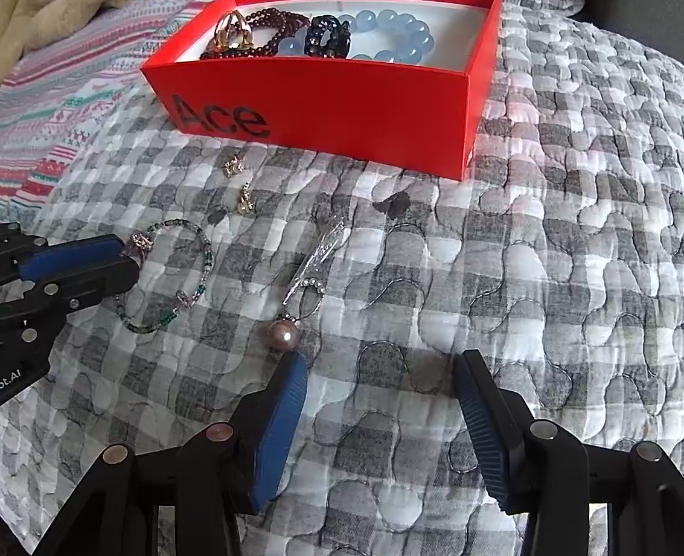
Q: In three-dimensional space, how far apart are the spot at (474, 398) and the spot at (530, 209), in centimetres? Just the number.
A: 9.3
Q: What is the depth value of the spot at (615, 228), in centimetres? Just the number.
A: 13.2
Q: How far into the scene is the spot at (409, 416), counting from the camera, in centimetres? Just the number.
A: 11.9
Q: How much larger is the depth of the spot at (253, 304) than that of the spot at (474, 398), in centimetres? Just the number.
A: 5.6
Q: How far does the camera sit from the spot at (332, 501), in centimetres? Just the number.
A: 11.1
